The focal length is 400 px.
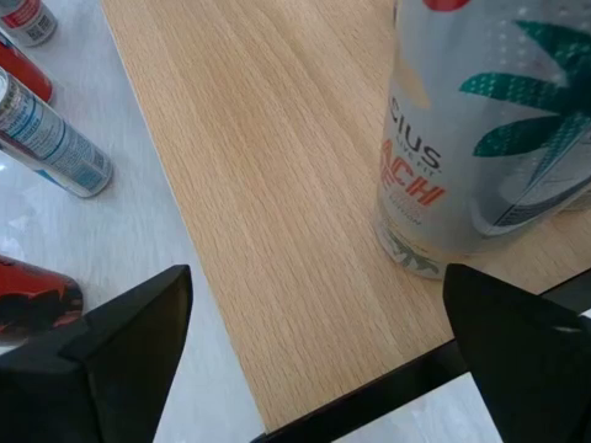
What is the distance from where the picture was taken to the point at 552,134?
0.07m

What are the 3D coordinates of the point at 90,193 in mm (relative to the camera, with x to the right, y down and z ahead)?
(-199, -27, 381)

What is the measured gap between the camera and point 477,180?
0.09m

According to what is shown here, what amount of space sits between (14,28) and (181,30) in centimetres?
33.4

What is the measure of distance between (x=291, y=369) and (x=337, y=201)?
8.1 centimetres

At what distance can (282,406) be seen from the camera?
0.553 feet

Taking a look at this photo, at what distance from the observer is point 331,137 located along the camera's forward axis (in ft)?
0.68

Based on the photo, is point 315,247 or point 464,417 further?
point 464,417

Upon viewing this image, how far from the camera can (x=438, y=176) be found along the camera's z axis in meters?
0.10

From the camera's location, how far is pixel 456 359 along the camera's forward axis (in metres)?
0.14

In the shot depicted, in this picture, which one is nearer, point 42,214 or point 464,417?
point 464,417

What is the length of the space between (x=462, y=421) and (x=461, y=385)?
23mm

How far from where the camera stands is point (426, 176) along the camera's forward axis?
4.01 inches

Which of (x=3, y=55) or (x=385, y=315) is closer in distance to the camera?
(x=385, y=315)

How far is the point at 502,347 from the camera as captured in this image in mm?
86

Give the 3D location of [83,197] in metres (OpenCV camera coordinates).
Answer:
(-0.211, -0.024, 0.391)

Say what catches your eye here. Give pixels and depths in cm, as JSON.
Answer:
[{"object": "silver can", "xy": [506, 123], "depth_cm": 7.3}]

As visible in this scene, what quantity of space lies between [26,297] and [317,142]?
236 mm
